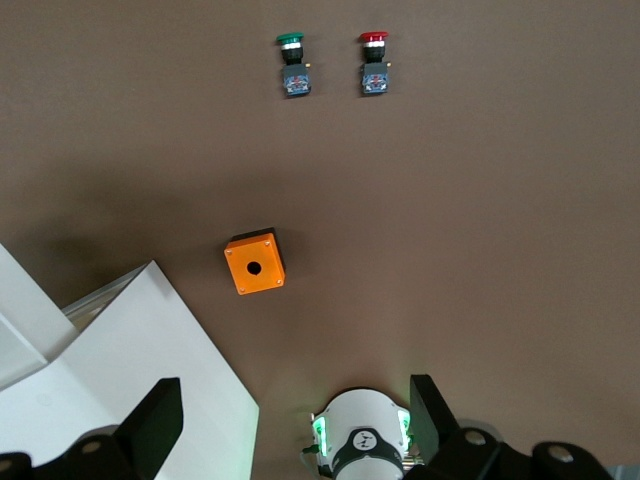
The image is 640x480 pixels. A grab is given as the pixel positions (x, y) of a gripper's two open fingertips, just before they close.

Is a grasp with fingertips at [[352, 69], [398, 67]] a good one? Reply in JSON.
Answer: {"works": true}

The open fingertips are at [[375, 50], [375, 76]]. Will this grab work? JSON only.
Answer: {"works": false, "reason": "too_narrow"}

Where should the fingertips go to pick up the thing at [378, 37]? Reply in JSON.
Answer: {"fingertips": [[355, 63], [395, 63]]}

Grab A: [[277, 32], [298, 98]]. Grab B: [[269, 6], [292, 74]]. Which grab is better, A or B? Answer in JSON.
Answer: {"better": "A", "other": "finger_hits_object"}

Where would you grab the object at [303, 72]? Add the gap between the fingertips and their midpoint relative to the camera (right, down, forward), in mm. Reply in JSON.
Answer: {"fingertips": [[275, 68], [313, 61]], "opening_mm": 54, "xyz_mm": [-39, -248, 542]}

